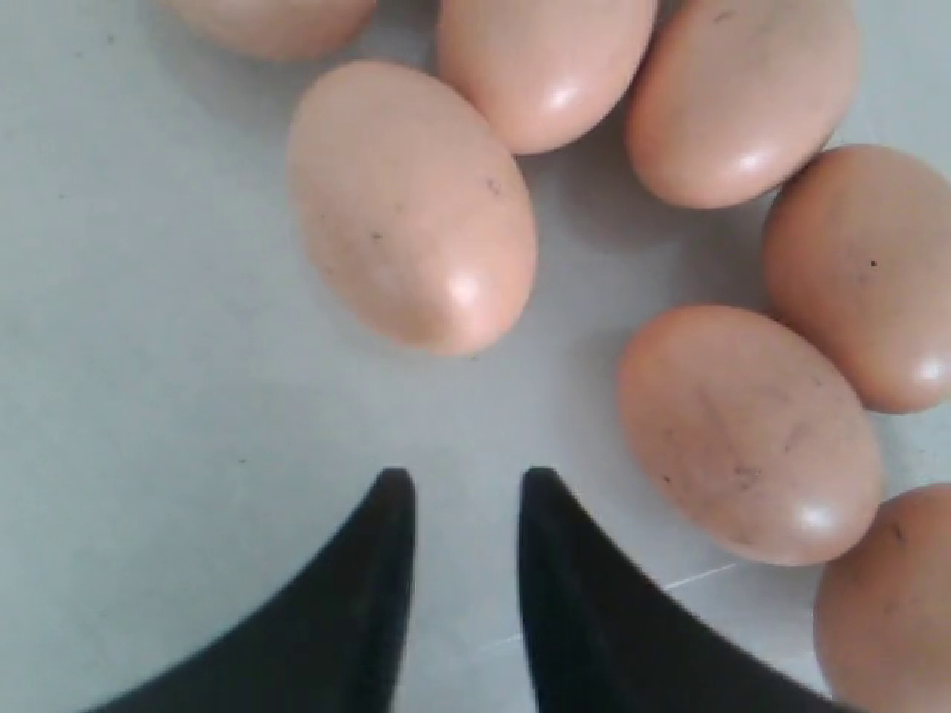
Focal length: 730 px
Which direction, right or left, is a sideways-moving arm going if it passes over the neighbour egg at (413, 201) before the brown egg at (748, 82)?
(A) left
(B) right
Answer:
B
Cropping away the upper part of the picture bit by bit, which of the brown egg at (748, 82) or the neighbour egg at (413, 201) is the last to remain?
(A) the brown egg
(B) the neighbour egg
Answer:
B
